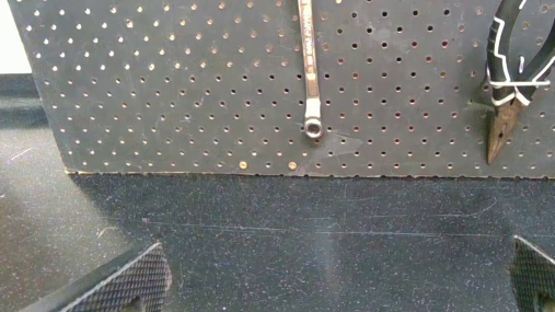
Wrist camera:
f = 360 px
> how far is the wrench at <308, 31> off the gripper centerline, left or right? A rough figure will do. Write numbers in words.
thirty-four millimetres left
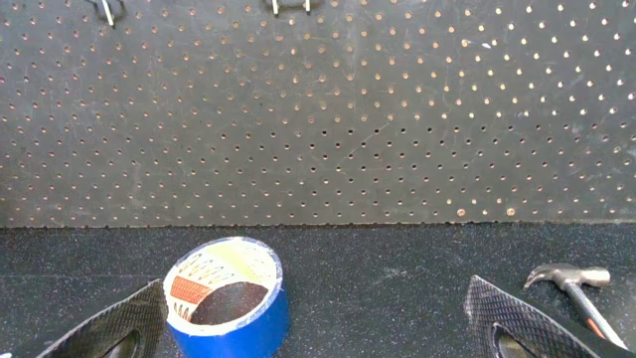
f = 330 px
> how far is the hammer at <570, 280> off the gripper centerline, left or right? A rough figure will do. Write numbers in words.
two hundred four millimetres right
